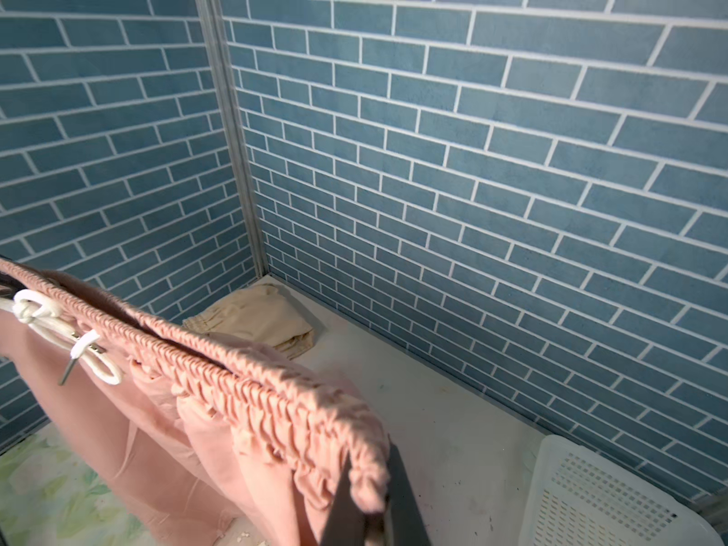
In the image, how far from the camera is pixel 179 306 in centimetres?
88.7

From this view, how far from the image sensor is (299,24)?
58.7 centimetres

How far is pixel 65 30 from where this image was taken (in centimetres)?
52.7

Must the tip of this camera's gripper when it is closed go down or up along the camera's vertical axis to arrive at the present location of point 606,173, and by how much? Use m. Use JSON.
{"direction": "up", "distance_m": 0.183}

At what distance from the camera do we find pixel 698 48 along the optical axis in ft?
1.100

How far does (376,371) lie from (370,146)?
49.9cm

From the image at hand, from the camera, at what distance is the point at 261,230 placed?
98.4 centimetres

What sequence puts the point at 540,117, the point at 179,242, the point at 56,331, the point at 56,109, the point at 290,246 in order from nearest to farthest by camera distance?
the point at 56,331, the point at 540,117, the point at 56,109, the point at 179,242, the point at 290,246

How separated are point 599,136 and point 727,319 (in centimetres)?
30.1

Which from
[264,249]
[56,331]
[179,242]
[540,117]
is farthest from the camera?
[264,249]

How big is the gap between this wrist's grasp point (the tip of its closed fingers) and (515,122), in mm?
505

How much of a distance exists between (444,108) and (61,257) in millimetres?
773

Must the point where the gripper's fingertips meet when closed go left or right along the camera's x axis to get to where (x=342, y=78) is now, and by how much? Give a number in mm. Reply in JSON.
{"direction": "left", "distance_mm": 40}

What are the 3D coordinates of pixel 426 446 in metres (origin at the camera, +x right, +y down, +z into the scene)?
(0.134, 0.347, 0.646)

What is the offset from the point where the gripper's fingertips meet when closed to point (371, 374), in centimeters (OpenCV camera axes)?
(1.9, 19.0, 68.3)

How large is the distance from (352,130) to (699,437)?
80.8 cm

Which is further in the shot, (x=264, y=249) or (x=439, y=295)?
(x=264, y=249)

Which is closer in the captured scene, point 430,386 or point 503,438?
point 503,438

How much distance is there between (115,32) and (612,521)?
124.6cm

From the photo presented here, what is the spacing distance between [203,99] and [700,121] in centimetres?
88.4

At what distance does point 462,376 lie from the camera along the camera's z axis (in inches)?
30.40

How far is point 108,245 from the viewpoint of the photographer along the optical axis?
68.4 centimetres

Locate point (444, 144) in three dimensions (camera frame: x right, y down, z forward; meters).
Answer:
(0.140, -0.206, 0.537)

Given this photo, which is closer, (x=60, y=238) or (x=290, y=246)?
(x=60, y=238)

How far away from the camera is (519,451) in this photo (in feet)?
2.130

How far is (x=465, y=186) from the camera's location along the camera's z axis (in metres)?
0.550

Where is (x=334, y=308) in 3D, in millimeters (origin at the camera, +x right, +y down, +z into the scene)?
(-90, 106, 949)
